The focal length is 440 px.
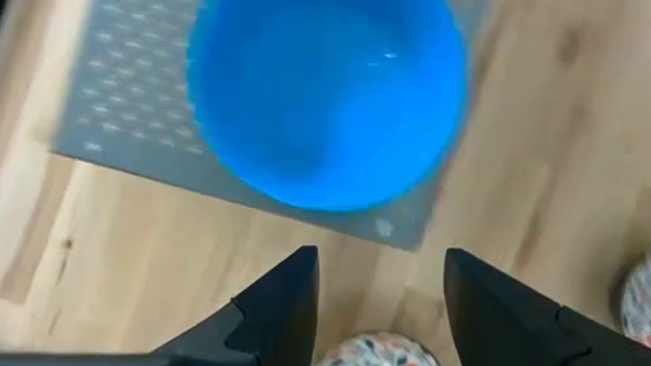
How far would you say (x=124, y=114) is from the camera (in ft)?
0.819

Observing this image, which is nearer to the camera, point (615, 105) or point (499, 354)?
point (499, 354)

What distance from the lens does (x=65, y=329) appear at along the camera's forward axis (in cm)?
38.9

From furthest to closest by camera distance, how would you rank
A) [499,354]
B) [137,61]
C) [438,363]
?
[438,363], [137,61], [499,354]

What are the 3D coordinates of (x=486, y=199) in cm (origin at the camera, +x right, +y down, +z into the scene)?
(14.9, 1.5, 39.4)

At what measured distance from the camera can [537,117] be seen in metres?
0.392

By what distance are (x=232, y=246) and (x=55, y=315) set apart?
166 mm

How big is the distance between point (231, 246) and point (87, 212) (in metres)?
0.126

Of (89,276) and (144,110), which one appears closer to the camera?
(144,110)

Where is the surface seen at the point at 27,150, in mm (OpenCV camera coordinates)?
(-253, -27, 382)

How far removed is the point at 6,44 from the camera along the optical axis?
37.9 cm

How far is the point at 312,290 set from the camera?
3.53 inches

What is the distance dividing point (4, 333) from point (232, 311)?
427 mm

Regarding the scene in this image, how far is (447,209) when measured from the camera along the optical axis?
394 mm

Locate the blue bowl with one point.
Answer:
(325, 78)

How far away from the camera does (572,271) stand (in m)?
0.398

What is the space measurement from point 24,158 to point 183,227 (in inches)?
5.67

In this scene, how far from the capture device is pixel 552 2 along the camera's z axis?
389 mm
